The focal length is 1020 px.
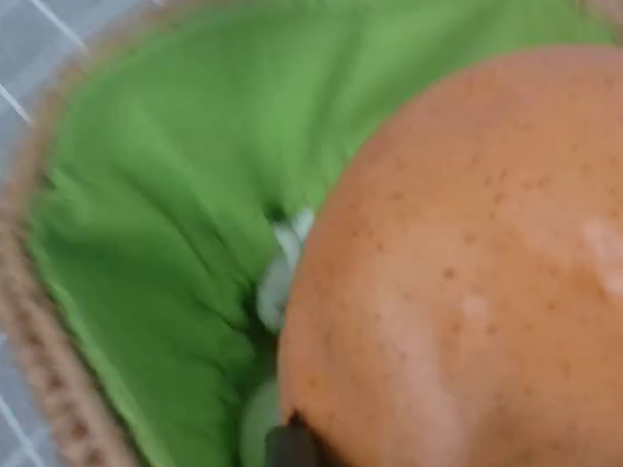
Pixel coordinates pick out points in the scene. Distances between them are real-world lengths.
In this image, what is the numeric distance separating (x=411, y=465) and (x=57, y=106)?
0.190 metres

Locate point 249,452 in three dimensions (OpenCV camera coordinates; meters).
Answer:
(-0.018, 0.065, 0.299)

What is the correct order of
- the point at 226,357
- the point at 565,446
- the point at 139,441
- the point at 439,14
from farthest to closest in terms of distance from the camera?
1. the point at 226,357
2. the point at 439,14
3. the point at 139,441
4. the point at 565,446

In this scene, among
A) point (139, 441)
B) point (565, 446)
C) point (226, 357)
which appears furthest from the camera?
point (226, 357)

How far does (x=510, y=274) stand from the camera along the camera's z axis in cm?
9.6

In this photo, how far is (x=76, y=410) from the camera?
8.79 inches

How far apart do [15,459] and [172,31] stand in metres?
0.173

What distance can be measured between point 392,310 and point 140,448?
131 millimetres

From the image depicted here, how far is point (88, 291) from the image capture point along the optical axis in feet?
0.841

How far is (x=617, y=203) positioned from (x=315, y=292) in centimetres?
3.2

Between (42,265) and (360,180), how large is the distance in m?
0.150

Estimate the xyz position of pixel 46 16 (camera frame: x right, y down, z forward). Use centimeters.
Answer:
(-12.2, -10.0, 46.3)

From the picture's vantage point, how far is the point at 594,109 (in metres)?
0.102

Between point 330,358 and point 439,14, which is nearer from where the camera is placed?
point 330,358

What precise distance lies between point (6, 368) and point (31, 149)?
14.0 centimetres

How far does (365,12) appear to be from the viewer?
27.6 centimetres

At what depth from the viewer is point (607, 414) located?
9.3 cm

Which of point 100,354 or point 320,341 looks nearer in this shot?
point 320,341

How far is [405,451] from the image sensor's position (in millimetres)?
98

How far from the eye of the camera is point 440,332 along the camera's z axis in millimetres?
97

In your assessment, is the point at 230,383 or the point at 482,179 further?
the point at 230,383

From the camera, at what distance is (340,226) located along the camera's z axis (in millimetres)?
109

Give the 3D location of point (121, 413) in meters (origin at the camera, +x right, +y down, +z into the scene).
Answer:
(-0.042, 0.040, 0.223)
